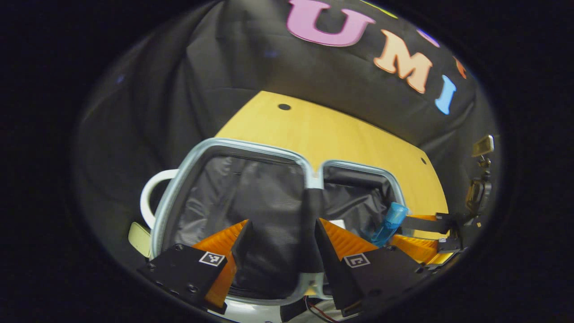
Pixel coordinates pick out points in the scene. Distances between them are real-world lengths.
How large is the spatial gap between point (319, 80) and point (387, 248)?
64.5cm

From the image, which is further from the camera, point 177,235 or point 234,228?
point 177,235

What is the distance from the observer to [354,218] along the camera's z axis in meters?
0.277

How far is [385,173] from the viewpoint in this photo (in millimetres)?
294

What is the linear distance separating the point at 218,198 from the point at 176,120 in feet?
2.093

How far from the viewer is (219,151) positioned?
10.38 inches

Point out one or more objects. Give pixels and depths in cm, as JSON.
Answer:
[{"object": "open suitcase", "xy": [251, 148], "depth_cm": 26.8}, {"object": "wooden worktop", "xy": [341, 134], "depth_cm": 49.3}]

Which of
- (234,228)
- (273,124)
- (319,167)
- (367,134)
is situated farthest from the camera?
(367,134)

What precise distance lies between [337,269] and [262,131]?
40.7 cm

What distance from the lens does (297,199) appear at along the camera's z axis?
235mm

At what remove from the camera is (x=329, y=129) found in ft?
1.626

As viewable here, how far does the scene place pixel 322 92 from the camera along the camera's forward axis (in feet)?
1.797

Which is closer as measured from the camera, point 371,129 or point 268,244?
point 268,244

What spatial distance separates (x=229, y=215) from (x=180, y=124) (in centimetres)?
68.7

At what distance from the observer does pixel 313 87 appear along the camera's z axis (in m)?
0.536

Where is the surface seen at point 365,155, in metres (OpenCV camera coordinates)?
(0.274, -0.036, 0.447)

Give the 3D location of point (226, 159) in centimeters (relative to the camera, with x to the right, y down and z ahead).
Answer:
(-12.0, -1.3, 27.0)

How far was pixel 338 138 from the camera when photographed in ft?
1.554
